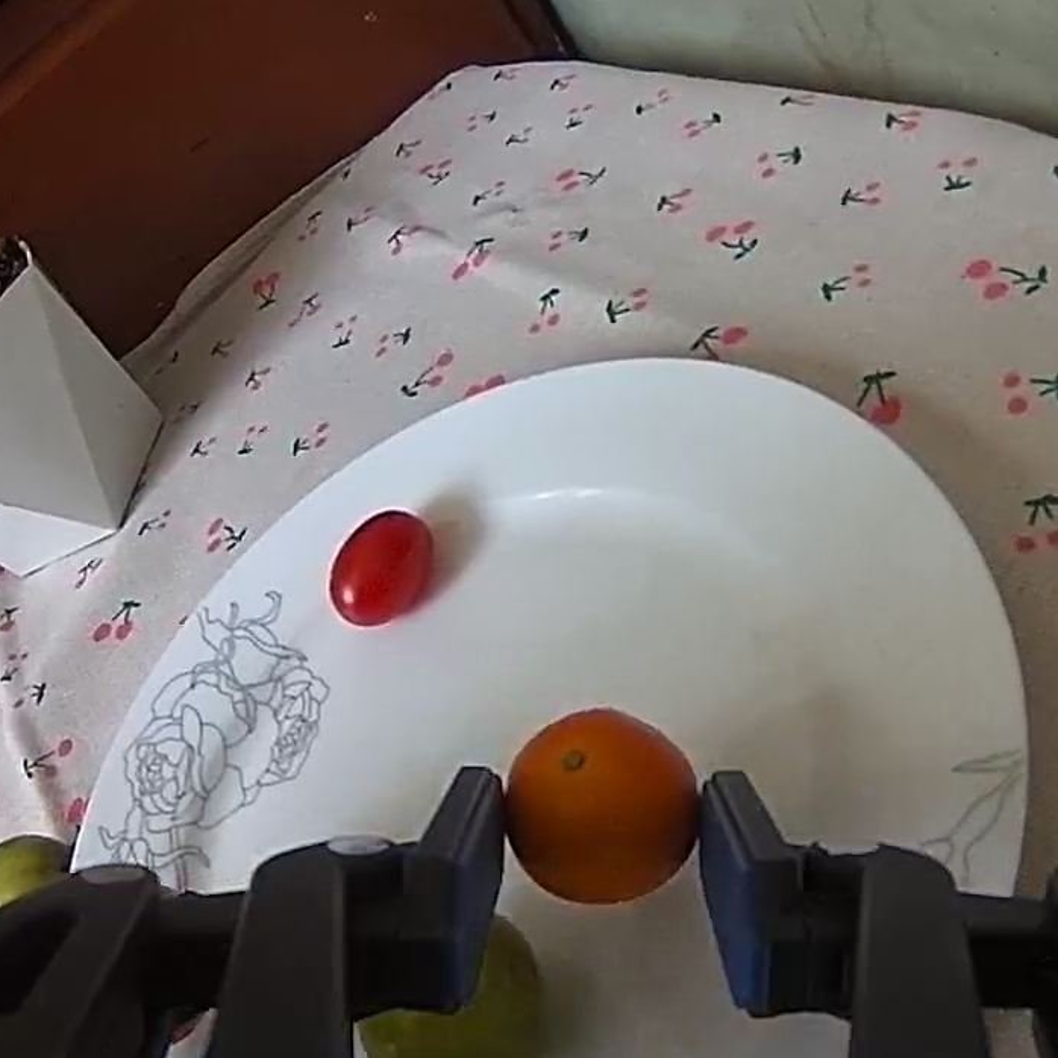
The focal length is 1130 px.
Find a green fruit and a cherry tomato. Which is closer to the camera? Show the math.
Green fruit: pixel (437, 1054), depth ≈ 15.5 cm
Cherry tomato: pixel (385, 561), depth ≈ 24.0 cm
Compare the depths: 15.5 < 24.0
Closer: green fruit
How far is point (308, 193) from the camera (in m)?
0.433
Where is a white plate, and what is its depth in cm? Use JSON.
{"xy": [698, 547], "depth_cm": 21.8}
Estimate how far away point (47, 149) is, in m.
0.369
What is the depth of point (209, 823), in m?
0.236
